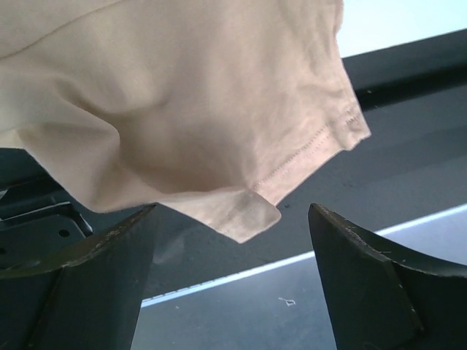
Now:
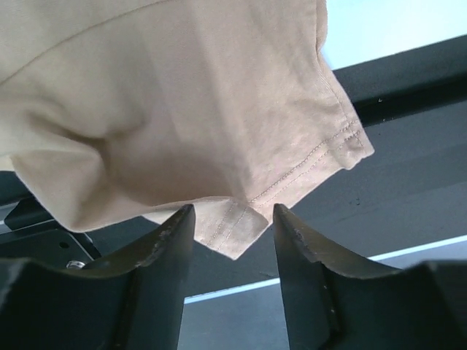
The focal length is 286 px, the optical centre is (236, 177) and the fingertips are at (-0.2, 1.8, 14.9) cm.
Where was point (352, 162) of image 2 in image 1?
[352, 143]
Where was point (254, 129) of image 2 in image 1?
[268, 110]
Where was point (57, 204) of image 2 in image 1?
[72, 181]
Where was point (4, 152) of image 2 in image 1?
[13, 126]
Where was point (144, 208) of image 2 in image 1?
[158, 194]
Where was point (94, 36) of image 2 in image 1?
[125, 9]
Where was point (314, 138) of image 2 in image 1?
[319, 121]
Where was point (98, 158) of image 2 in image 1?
[115, 136]
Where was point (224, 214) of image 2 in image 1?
[236, 203]
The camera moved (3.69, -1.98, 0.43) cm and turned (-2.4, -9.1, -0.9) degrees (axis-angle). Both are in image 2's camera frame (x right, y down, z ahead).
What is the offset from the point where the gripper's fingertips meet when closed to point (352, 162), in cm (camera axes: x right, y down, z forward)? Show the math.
Same point in image 1: (352, 143)
Lens distortion: small
With the camera's turn undone = (352, 143) rotated by (2.4, 9.1, 0.9) degrees = (411, 130)
Disparity in x = 411 - 352 = 59 px
Pixels from centre = 411 - 236 = 175 px
Depth = (focal length × move right - pixels from centre × move ahead) / disparity = (286 × 3.69 - 175 × 0.43) / 59 = (1055.34 - 75.25) / 59 = 980.09 / 59 = 16.6 cm
Right of the camera = (x - centre x) × depth / focal length = (352 - 236) × 16.6 / 286 = 6.7 cm
Down from the camera = (y - centre y) × depth / focal length = (162 - 177) × 16.6 / 286 = -0.9 cm
From the fingertips = (right, down, depth) - fingertips = (6.7, -0.9, 16.6) - (-0.2, 1.8, 14.9) = (6.9, -2.7, 1.7) cm
Between the fingers? no
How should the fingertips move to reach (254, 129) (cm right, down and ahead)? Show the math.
Same point in image 1: (268, 110)
Lens distortion: small
With the camera's turn undone = (268, 110) rotated by (2.4, 9.1, 0.9) degrees = (317, 96)
Disparity in x = 317 - 254 = 63 px
Pixels from centre = 317 - 236 = 81 px
Depth = (focal length × move right - pixels from centre × move ahead) / disparity = (286 × 3.69 - 81 × 0.43) / 63 = (1055.34 - 34.83) / 63 = 1020.51 / 63 = 16.2 cm
Right of the camera = (x - centre x) × depth / focal length = (254 - 236) × 16.2 / 286 = 1.0 cm
Down from the camera = (y - centre y) × depth / focal length = (129 - 177) × 16.2 / 286 = -2.7 cm
From the fingertips = (right, down, depth) - fingertips = (1.0, -2.7, 16.2) - (-0.2, 1.8, 14.9) = (1.2, -4.5, 1.3) cm
Between the fingers? no
